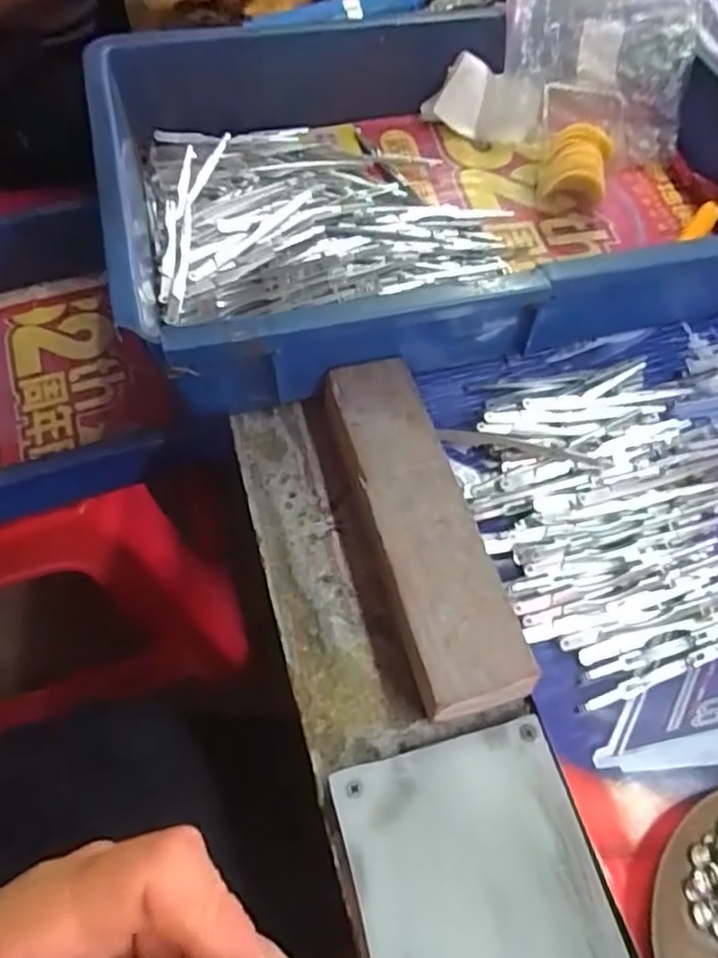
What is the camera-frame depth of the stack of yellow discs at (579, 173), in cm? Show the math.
Edge pixels: (579, 122), (580, 213)
True size across the line of sight: about 6.5 cm
Size in the image = sqrt((580 - 579)^2 + (213 - 122)^2) = 91 px
Focal length: about 660 px
Distance = focal length * true size / size in the image = 660 * 6.5 / 91 = 47.1 cm
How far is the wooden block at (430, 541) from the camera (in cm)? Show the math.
Edge pixels: (366, 364), (487, 713)
True size across the line of sight: about 18.4 cm
Size in the image = sqrt((487 - 366)^2 + (713 - 364)^2) = 369 px
Distance = focal length * true size / size in the image = 660 * 18.4 / 369 = 32.9 cm
